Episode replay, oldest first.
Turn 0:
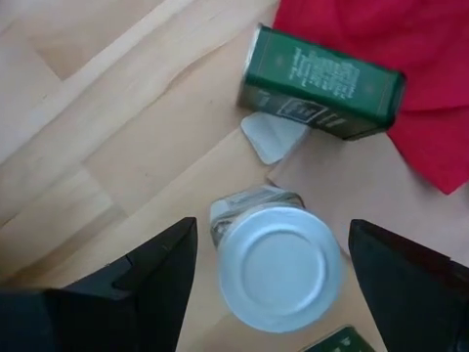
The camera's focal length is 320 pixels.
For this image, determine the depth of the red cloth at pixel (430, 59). Somewhere near 0.205 meters.
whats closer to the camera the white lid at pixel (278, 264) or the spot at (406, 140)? That would be the white lid at pixel (278, 264).
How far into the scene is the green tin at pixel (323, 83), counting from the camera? Maybe 0.160 meters.
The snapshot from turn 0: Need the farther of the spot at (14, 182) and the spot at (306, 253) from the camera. The spot at (14, 182) lies farther out.
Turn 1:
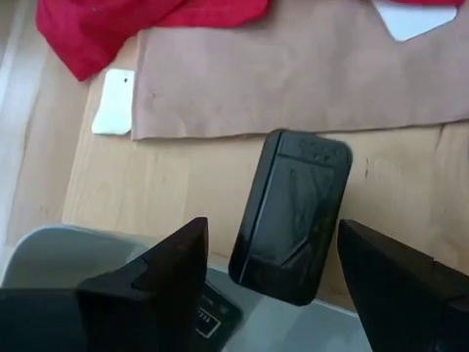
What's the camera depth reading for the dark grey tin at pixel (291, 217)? The dark grey tin at pixel (291, 217) sits about 0.107 meters away.
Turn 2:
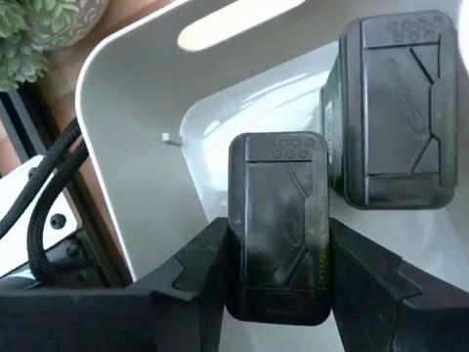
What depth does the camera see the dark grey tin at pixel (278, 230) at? Roughly 0.092 meters from the viewpoint.
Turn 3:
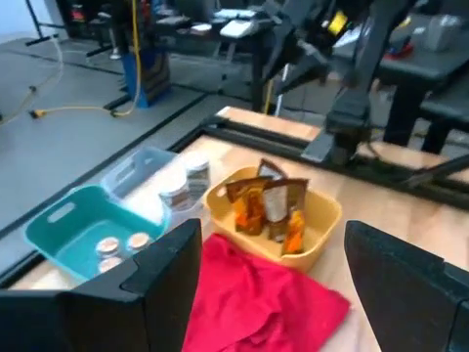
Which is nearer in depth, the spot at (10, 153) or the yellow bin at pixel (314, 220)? The yellow bin at pixel (314, 220) is nearer.
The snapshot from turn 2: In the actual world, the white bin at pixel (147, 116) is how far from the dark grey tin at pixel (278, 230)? approx 0.099 meters
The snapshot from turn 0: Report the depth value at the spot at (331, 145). Around 0.218 meters.
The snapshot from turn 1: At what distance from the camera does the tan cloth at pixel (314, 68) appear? Depth: 0.193 meters.
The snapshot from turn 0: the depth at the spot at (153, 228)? Close to 0.215 meters.
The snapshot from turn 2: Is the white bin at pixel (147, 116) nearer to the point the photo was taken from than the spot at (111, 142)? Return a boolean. False
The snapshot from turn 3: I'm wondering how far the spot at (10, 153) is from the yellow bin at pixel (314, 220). Looks like 2.710 meters.
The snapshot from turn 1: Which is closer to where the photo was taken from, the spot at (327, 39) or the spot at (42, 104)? The spot at (327, 39) is closer.
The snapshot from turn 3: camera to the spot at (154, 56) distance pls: That's 2.942 meters.
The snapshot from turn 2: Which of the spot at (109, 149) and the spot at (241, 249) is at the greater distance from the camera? The spot at (109, 149) is further away.
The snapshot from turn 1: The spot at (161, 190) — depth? About 0.215 meters.
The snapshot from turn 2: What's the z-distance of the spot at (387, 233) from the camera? The depth is 0.173 meters.
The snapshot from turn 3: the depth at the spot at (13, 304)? Around 0.035 meters.
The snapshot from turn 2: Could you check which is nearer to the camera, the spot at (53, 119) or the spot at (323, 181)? I'd say the spot at (323, 181).
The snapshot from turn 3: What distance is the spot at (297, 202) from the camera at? I'd estimate 0.525 meters.
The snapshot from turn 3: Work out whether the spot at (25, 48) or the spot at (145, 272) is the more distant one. It's the spot at (25, 48).
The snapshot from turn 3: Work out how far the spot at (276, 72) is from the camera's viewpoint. The camera is 0.494 meters from the spot at (276, 72).
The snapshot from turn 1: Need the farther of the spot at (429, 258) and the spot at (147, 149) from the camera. The farther one is the spot at (147, 149).
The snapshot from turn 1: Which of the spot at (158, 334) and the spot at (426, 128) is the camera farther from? The spot at (426, 128).
